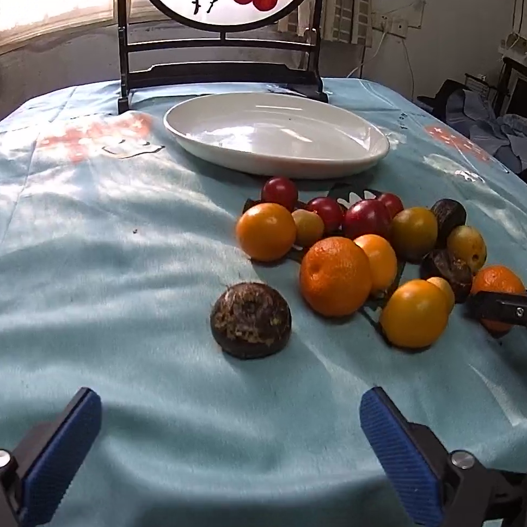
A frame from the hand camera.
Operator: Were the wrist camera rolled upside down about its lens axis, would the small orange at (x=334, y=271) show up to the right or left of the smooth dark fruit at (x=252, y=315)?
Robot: left
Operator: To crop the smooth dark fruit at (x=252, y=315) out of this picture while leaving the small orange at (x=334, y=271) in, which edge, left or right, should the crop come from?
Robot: left
